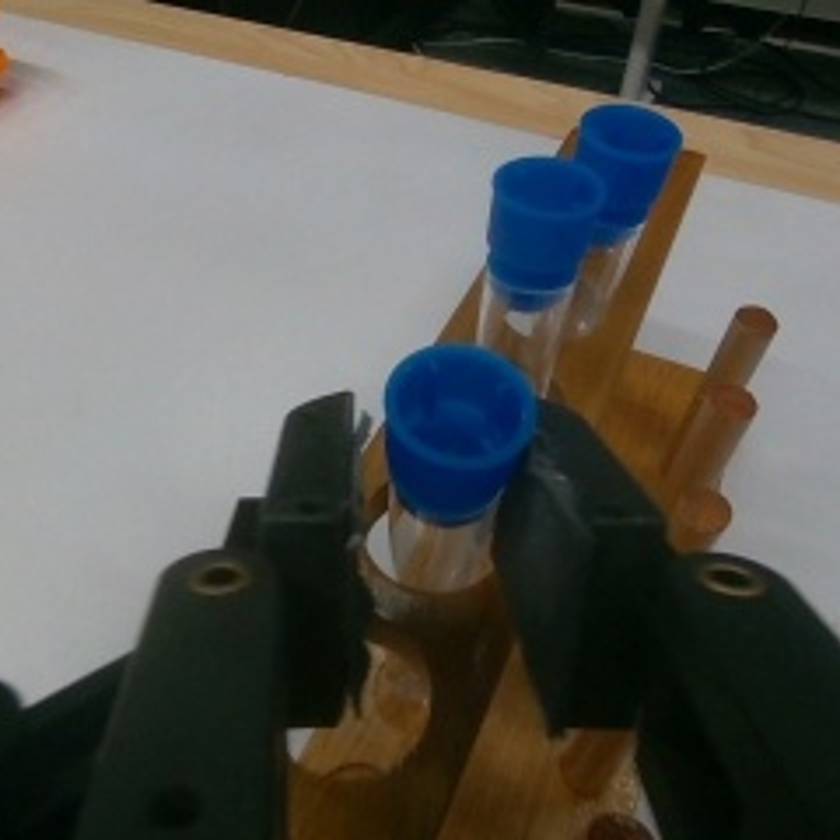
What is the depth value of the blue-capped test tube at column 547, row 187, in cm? roughly 10.8 cm
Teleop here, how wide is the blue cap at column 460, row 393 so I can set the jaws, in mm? roughly 16 mm
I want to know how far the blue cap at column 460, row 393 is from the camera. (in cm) roughly 8.6 cm
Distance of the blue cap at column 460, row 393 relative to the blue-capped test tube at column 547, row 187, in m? roughly 0.041 m
